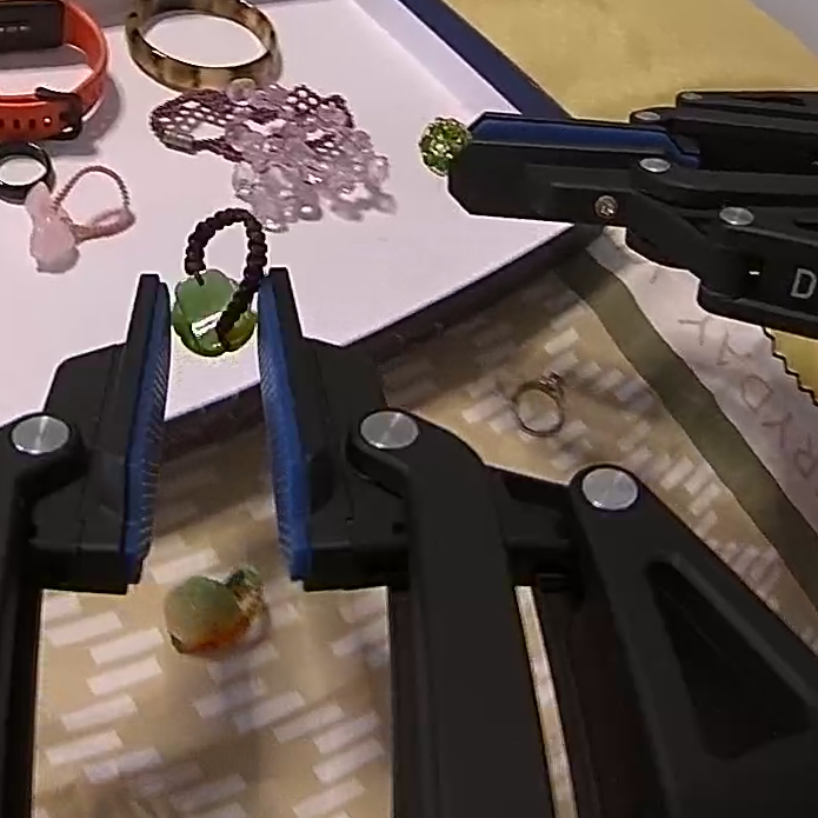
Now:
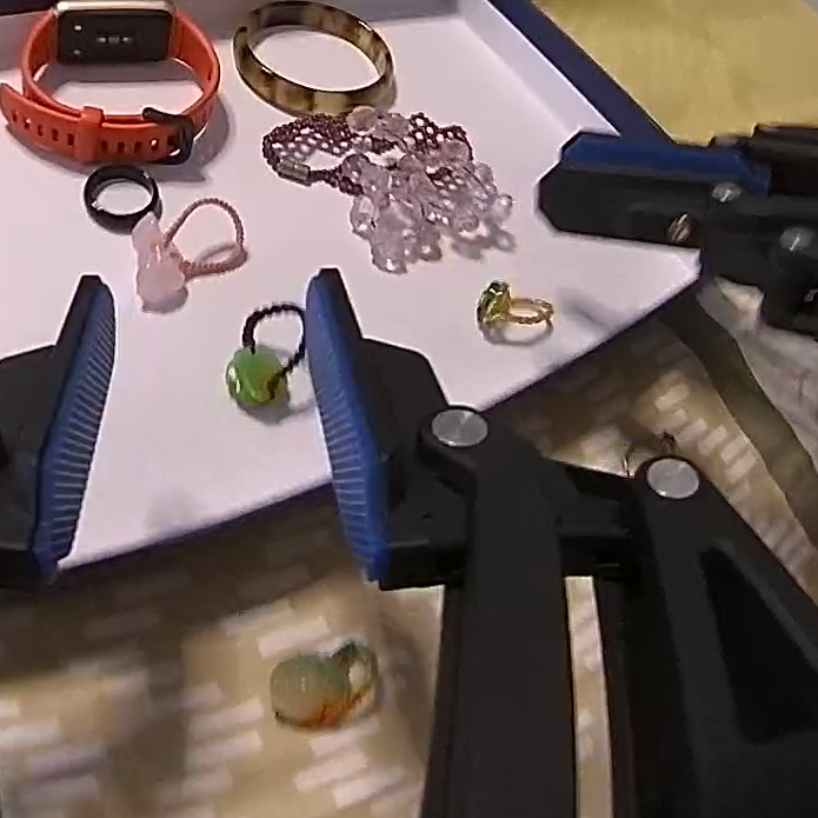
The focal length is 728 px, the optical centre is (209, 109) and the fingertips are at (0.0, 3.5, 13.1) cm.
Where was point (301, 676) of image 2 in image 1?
[190, 601]
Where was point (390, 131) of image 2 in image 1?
[269, 101]
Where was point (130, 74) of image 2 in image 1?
[28, 60]
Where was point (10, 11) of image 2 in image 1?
out of view
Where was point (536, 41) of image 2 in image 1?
[423, 16]
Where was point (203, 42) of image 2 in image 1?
[92, 27]
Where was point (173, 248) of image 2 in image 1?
[63, 213]
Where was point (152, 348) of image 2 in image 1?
[45, 304]
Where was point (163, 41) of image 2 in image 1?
[57, 29]
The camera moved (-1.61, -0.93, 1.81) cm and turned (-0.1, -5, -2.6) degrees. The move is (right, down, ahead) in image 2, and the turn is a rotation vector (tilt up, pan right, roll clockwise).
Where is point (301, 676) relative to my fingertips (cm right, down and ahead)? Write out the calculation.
In image 1: (190, 601)
Lens distortion: too large to triangulate
Depth: about 11.4 cm
Right of the camera: about 1.9 cm
Down from the camera: about 11.6 cm
Offset = (right, down, depth) - fingertips = (1.9, 11.6, 11.4) - (0.0, 3.5, 13.1) = (1.9, 8.1, -1.7) cm
Would the fingertips close on that exact spot? no
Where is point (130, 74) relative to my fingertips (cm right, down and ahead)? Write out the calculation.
In image 1: (28, 60)
Lens distortion: too large to triangulate
Depth: about 25.9 cm
Right of the camera = (x - centre x) * depth / focal length = (130 - 209) * 25.9 / 728 = -2.8 cm
Down from the camera = (y - centre y) * depth / focal length = (74 - 109) * 25.9 / 728 = -1.2 cm
Offset = (right, down, depth) - fingertips = (-2.8, -1.2, 25.9) - (0.0, 3.5, 13.1) = (-2.8, -4.7, 12.8) cm
Would the fingertips close on that exact spot? no
